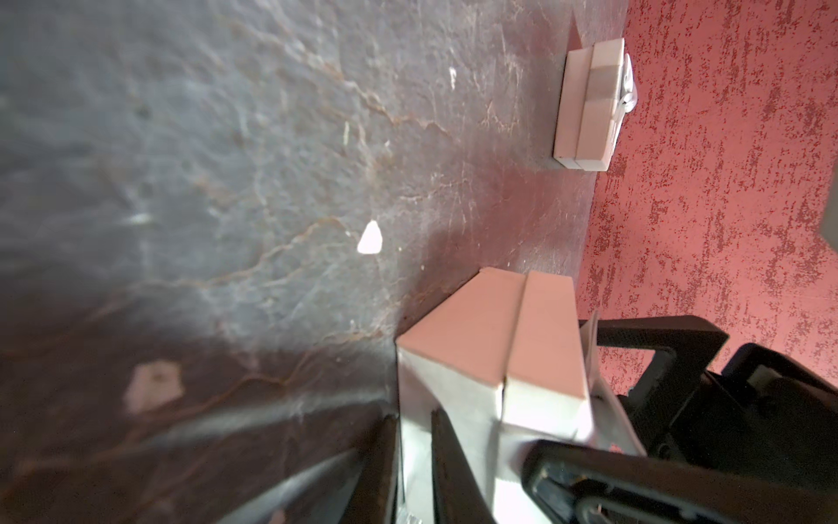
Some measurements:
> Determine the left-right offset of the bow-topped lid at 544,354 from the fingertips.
right: 3.6 centimeters
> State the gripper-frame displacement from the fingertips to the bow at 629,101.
right: 16.5 centimeters; up: 8.8 centimeters; forward: 19.3 centimeters
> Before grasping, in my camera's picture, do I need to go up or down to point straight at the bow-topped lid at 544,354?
up
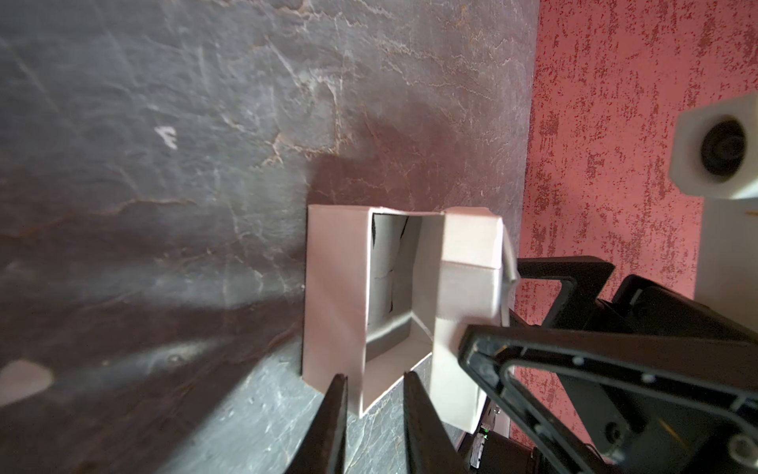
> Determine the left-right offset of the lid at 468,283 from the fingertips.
right: 3.2 centimeters
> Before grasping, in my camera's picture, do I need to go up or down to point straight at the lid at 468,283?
up
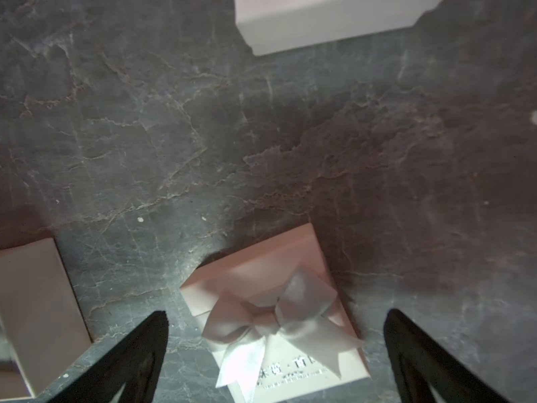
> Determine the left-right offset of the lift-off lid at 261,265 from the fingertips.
left: 0.6 centimeters
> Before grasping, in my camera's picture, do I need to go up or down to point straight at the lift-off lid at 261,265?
up
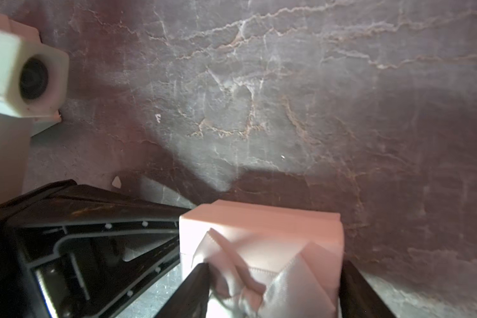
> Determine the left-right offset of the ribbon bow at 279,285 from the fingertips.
right: 0.3 centimeters
